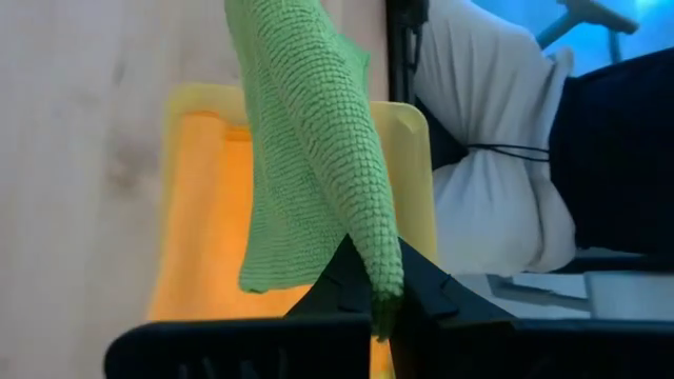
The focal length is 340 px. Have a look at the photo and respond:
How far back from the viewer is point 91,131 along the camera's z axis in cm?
24.3

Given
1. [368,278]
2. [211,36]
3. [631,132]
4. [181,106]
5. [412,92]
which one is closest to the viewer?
[368,278]

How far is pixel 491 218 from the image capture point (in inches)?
23.84

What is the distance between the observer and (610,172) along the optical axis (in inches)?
22.28

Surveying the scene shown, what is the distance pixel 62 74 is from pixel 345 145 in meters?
0.261

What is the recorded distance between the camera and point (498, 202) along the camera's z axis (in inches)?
24.12

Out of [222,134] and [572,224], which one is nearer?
[222,134]

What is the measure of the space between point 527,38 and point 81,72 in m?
0.678

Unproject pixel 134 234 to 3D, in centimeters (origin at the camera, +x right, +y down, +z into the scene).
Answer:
(-14.7, 3.0, 24.2)

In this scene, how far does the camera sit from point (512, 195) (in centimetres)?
62.0

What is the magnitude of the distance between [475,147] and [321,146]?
0.615 meters

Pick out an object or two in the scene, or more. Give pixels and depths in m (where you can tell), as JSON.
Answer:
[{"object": "green towel", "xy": [381, 276], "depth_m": 0.078}, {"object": "orange towel", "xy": [200, 211]}]

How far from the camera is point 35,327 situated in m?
0.216

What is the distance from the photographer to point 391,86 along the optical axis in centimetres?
33.4

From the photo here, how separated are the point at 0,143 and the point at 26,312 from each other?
0.369 ft

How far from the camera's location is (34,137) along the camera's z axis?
0.232 meters

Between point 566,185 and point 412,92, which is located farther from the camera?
point 566,185

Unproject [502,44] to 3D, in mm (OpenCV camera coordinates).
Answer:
(293, -267, 609)
